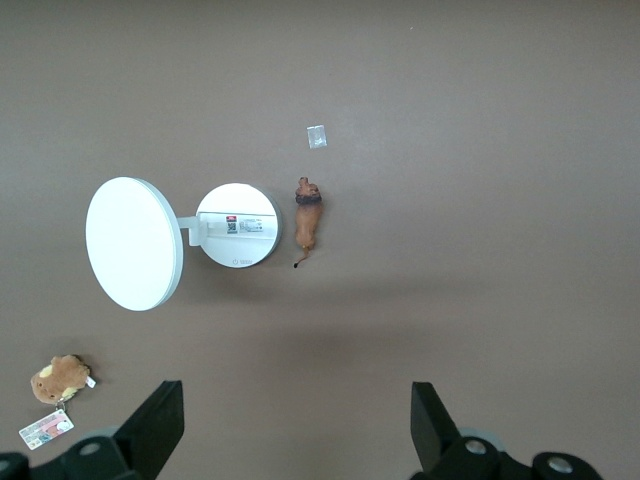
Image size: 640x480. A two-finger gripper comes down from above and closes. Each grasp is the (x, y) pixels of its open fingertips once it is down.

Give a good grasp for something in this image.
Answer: [[291, 210], [328, 214]]

